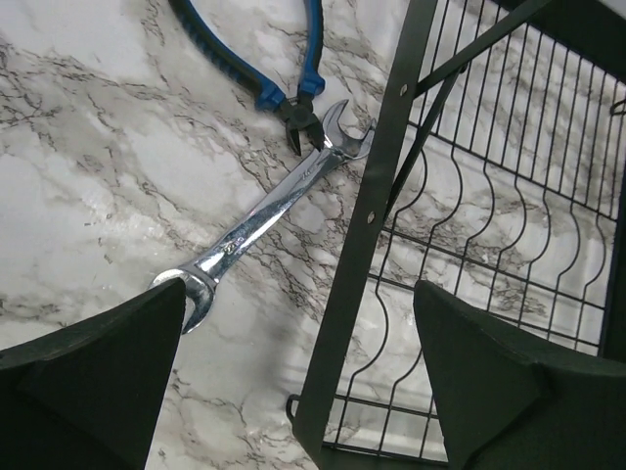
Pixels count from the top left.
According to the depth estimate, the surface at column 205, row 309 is 26.5 cm from the camera.
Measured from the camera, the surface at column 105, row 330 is 9.4 cm away.
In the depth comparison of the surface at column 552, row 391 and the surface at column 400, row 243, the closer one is the surface at column 552, row 391.
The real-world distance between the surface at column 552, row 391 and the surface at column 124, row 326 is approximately 9.8 cm.
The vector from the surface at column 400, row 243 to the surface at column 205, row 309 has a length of 16.5 cm.
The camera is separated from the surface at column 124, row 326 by 10.2 cm.
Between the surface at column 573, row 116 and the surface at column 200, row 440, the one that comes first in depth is the surface at column 200, row 440.
